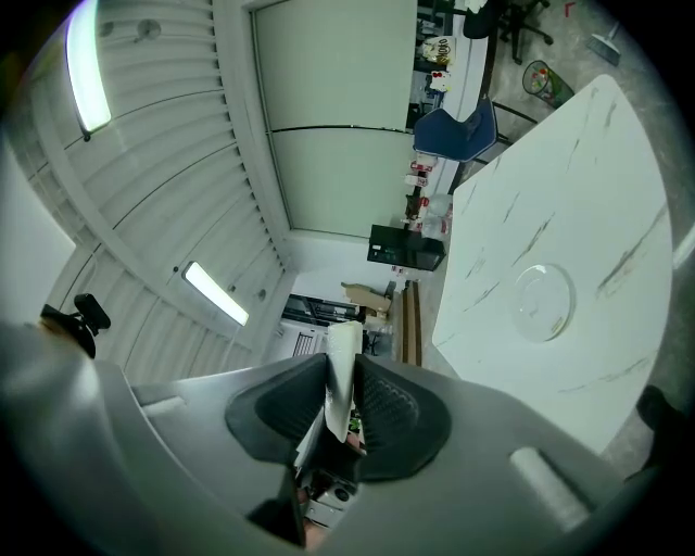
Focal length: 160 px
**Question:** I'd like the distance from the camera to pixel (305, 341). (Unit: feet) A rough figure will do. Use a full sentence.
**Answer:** Looking through the camera, pixel (305, 341) is about 27 ft away.

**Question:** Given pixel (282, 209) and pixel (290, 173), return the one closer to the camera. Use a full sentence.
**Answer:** Looking at pixel (282, 209) and pixel (290, 173), the camera sits closer to pixel (290, 173).

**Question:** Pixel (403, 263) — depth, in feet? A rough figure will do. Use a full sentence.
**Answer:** The z-distance from the camera to pixel (403, 263) is 8 ft.

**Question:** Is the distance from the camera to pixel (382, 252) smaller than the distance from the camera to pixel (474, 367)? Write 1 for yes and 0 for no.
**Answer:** 0

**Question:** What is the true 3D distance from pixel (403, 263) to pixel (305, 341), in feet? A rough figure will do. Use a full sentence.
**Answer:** The straight-line distance between pixel (403, 263) and pixel (305, 341) is 25 ft.

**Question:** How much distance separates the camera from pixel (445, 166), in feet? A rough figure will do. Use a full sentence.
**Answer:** From the viewpoint of this photo, pixel (445, 166) is 5 ft away.

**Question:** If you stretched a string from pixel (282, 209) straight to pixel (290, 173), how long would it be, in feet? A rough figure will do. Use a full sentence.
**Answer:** The straight-line distance between pixel (282, 209) and pixel (290, 173) is 2 ft.

